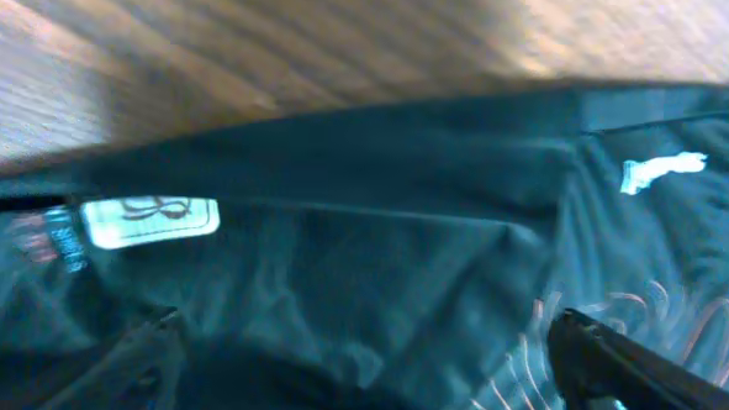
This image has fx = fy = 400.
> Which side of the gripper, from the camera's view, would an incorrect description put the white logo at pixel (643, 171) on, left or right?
left
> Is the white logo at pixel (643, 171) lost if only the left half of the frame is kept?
yes
